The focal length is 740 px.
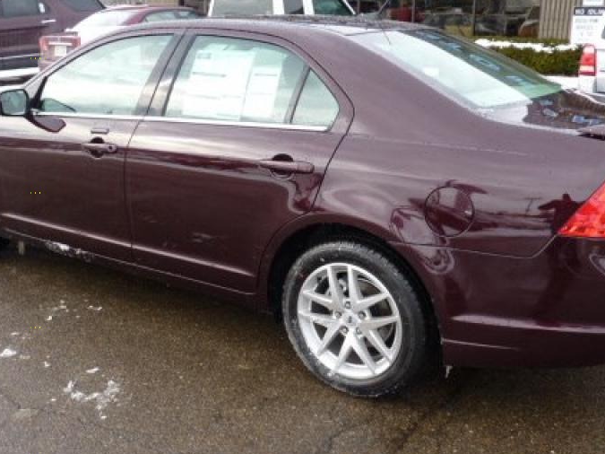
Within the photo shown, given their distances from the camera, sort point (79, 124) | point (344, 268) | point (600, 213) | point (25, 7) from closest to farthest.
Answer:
point (600, 213) → point (344, 268) → point (79, 124) → point (25, 7)

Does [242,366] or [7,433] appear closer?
[7,433]

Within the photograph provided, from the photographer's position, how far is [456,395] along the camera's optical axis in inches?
125

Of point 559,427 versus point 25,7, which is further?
point 25,7

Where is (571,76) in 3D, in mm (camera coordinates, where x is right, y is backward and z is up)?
(4547, -12485, 2539)

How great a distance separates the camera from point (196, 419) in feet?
9.76

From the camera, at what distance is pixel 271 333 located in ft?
12.4

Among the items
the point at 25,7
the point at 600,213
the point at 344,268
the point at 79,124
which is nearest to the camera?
the point at 600,213

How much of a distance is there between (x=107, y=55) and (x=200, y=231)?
1221 mm

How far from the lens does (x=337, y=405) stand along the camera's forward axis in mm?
3064

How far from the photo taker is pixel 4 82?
48.3 feet

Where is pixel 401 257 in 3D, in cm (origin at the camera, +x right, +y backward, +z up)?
(38, -285, -12)

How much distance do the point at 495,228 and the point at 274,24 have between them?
1.48 meters

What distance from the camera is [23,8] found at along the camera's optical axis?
13850 millimetres

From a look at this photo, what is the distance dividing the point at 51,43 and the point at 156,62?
8.97 metres

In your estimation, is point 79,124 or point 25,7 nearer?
point 79,124

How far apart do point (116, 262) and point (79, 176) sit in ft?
1.60

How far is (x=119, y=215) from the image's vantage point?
3734 millimetres

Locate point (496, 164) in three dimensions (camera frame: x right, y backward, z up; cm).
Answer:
(70, -266, 22)

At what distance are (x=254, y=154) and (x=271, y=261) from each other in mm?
466

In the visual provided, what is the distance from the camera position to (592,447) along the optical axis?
9.12 ft

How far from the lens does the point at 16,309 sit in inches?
159

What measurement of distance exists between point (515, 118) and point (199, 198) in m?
1.43
